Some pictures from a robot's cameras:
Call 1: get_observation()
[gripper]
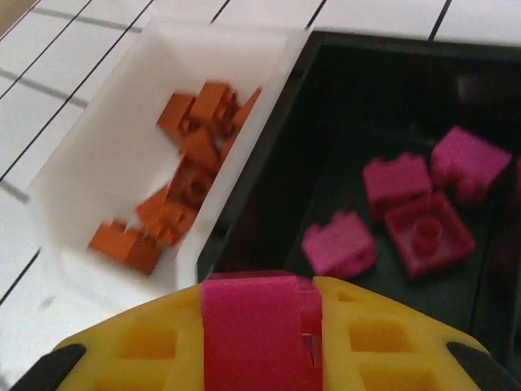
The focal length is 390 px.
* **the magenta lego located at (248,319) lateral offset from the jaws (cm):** left by 0.3
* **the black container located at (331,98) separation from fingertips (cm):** 15.9
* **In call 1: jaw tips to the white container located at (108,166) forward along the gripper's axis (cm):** 16.3
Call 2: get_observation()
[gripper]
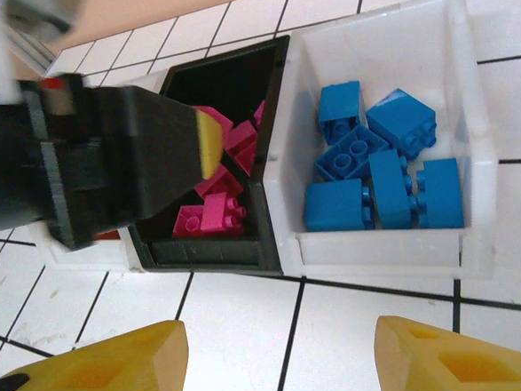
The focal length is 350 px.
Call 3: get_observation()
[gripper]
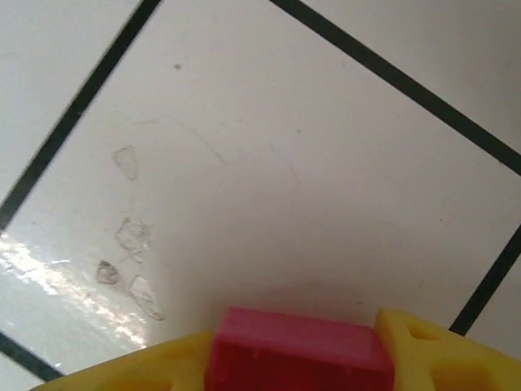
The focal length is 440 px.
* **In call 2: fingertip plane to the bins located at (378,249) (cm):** 10.4
